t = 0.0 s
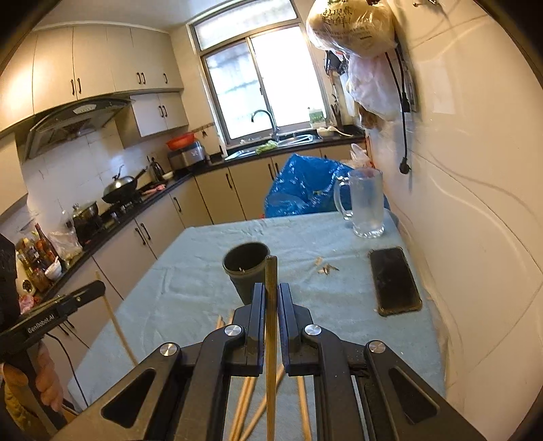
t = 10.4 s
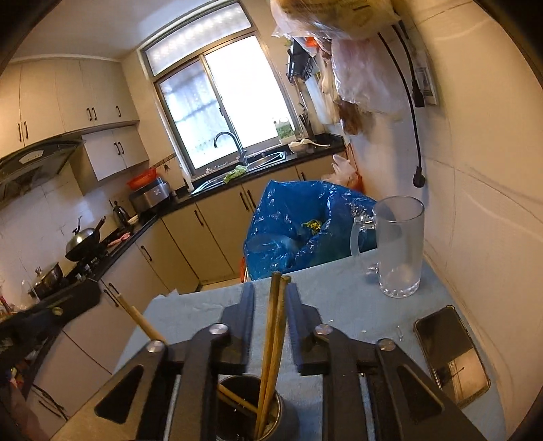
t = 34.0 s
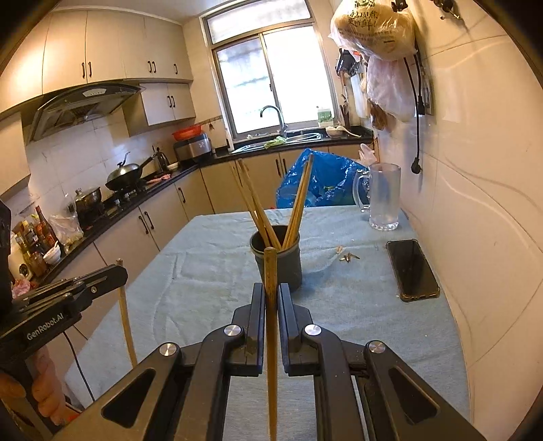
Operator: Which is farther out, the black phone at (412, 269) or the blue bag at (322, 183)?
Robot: blue bag
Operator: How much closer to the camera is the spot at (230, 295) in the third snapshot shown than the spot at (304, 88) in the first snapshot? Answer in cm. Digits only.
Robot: 124.3
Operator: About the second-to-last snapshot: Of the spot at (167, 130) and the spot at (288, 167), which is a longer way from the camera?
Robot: spot at (167, 130)
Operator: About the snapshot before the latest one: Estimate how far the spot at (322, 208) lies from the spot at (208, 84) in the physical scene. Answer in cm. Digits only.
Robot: 174.4
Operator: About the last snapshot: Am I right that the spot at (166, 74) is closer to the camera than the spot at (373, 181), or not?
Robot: No
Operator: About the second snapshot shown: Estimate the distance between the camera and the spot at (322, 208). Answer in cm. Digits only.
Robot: 67.1
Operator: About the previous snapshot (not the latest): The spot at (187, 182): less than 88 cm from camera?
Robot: No
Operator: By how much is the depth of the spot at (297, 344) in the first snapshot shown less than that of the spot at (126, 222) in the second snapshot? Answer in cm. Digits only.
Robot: 141.7
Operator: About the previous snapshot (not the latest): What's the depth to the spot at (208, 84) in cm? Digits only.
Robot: 153.5
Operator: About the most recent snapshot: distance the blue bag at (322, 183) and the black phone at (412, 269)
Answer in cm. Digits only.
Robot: 60.5
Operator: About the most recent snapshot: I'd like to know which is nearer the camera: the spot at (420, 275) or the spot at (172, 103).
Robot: spot at (420, 275)
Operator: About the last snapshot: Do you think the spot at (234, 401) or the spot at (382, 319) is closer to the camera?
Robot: spot at (234, 401)
